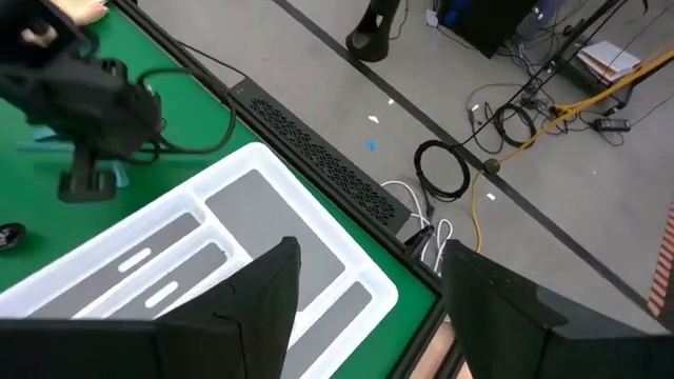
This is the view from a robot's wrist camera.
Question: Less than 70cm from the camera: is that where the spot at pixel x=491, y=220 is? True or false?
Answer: false

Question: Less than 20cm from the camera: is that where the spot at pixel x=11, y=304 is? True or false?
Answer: false

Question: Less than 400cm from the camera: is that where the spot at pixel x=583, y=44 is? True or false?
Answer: true

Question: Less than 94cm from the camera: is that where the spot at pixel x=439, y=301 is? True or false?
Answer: true

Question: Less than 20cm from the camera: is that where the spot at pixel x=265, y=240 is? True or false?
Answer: false

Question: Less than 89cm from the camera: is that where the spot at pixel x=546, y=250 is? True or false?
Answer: false

